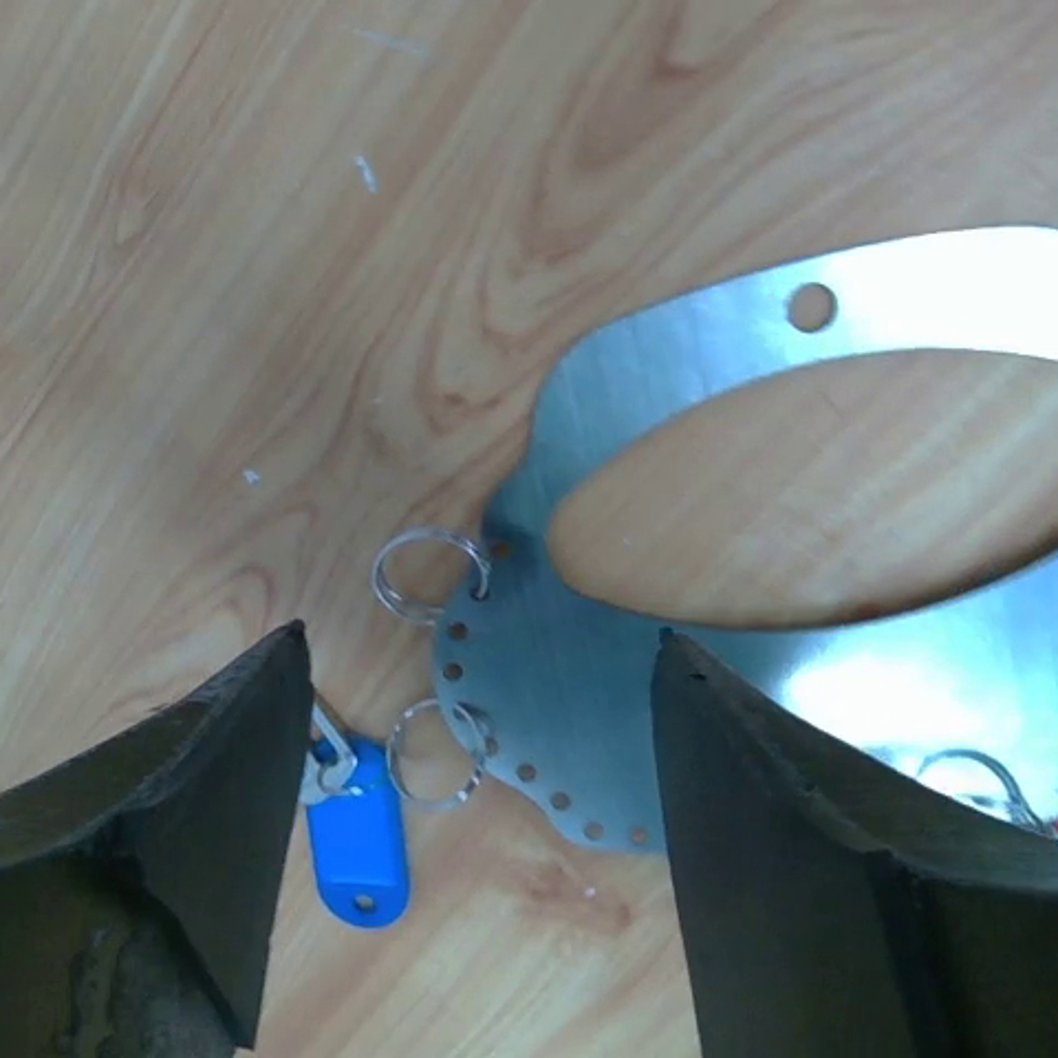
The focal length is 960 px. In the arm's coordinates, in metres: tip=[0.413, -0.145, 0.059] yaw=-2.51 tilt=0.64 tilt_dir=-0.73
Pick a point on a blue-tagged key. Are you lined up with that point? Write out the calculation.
Blue-tagged key: at (353, 810)
Spot straight below the gripper: (518, 562)
Error right in the picture ≈ -0.036 m
Error up in the picture ≈ -0.059 m
Picture right, in the arm's axes = (cos(yaw), sin(yaw)) = (cos(-2.51), sin(-2.51)) = (-0.807, -0.590)
Picture up, in the arm's axes = (-sin(yaw), cos(yaw)) = (0.590, -0.807)
Move = error right × picture right + error up × picture up = -0.036 × (-0.807, -0.590) + (-0.059) × (0.590, -0.807) = (-0.006, 0.069) m
Goal = tip + move = (0.413, -0.145) + (-0.006, 0.069) = (0.407, -0.076) m
Distance to move = √((-0.006)² + 0.069²) = 0.069 m
Lined up (within 0.02 m)? 0.069 ≥ 0.02, so no
